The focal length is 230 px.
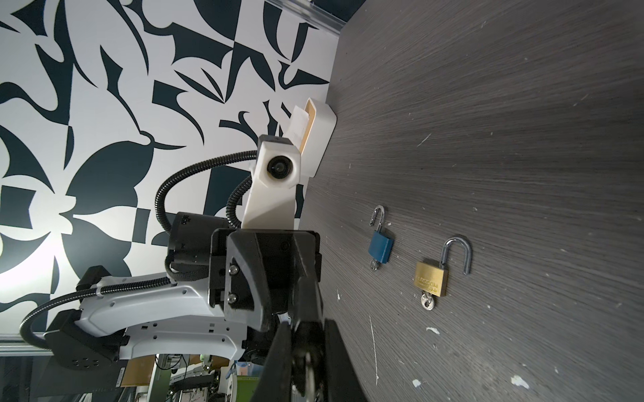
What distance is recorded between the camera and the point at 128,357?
0.362 metres

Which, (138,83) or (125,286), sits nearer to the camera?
(125,286)

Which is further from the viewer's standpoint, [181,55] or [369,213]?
[181,55]

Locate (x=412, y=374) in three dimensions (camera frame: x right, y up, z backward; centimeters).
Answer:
(11.9, -18.1, -25.5)

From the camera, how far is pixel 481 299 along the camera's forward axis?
8.04 inches

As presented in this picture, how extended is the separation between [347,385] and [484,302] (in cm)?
20.8

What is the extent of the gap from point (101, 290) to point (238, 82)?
57.8 cm

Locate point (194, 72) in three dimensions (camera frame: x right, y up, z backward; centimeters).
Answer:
(-31.4, 34.3, -62.7)

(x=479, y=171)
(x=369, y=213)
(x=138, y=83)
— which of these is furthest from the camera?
(x=138, y=83)

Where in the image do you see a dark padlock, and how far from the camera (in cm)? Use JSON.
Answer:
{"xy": [306, 344], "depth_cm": 7.5}

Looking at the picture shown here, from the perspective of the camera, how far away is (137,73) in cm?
58.7

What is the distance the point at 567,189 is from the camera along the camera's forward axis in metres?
0.165

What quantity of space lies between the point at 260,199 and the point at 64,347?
356mm

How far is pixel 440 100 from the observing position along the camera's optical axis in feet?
0.938

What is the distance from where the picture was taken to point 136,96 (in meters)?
0.594

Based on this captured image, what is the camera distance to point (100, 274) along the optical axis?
13.18 inches

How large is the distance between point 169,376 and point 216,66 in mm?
1084

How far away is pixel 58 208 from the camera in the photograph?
0.579 m
